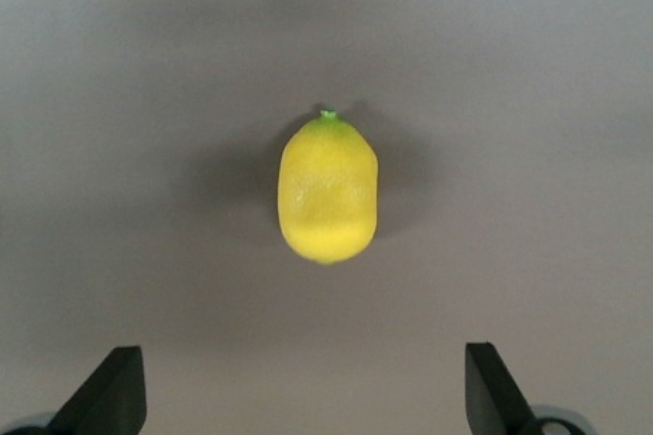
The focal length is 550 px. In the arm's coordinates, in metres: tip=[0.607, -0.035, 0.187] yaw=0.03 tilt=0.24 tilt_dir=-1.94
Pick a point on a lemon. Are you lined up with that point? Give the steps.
Lemon: at (330, 168)
Spot straight below the gripper: (343, 176)
Offset right in the image ≈ -0.007 m
Offset up in the image ≈ 0.004 m
Image right, in the arm's axes = (cos(yaw), sin(yaw)) = (cos(0.03), sin(0.03)) = (1.000, 0.030)
Image up, in the arm's axes = (-sin(yaw), cos(yaw)) = (-0.030, 1.000)
Move = offset right × image right + offset up × image up = -0.007 × (1.000, 0.030) + 0.004 × (-0.030, 1.000) = (-0.007, 0.004) m
Goal = tip + move = (0.607, -0.035) + (-0.007, 0.004) = (0.600, -0.031) m
Length of the move = √((-0.007)² + 0.004²) = 0.008 m
Lined up (within 0.02 m)? 0.008 < 0.02, so yes
